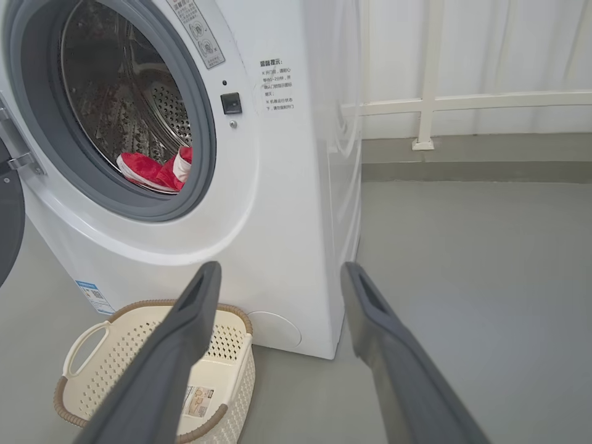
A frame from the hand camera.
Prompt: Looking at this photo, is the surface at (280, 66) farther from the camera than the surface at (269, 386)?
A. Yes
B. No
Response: B

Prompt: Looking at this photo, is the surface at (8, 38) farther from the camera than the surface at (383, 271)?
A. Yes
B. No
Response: B

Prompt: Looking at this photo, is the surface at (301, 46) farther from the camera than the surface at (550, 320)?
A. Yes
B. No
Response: B

